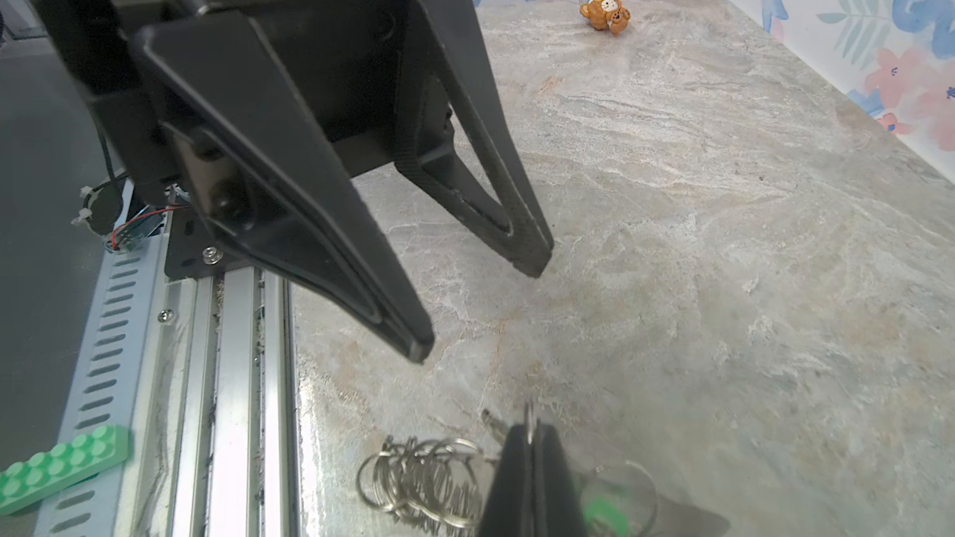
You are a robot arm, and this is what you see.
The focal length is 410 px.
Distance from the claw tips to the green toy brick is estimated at 12.9 in.
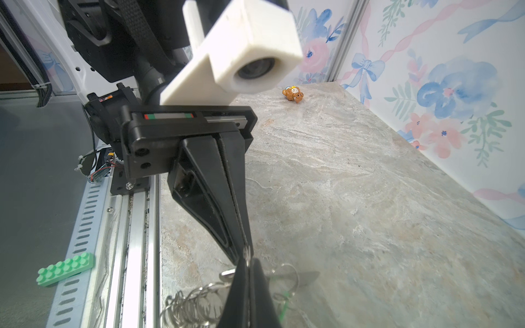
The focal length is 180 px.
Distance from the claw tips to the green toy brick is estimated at 13.1 in.
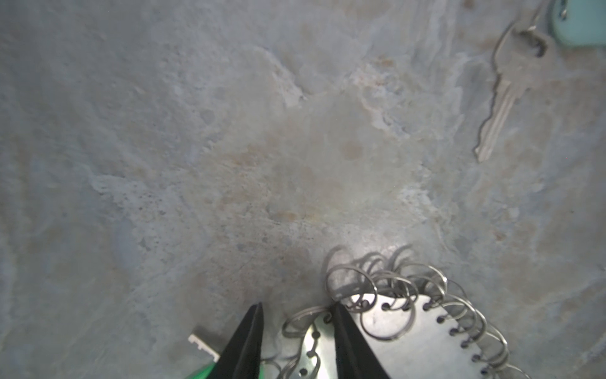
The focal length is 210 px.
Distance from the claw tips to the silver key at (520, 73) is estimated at 5.3 in.
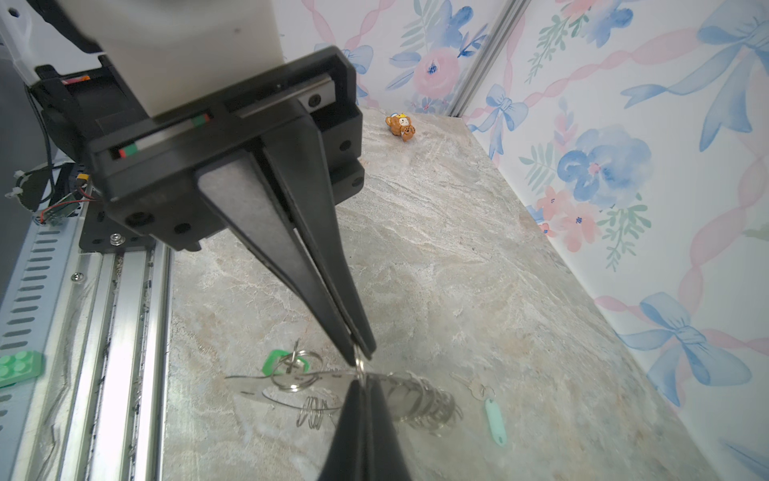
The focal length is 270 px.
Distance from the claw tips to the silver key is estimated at 13.3 in.
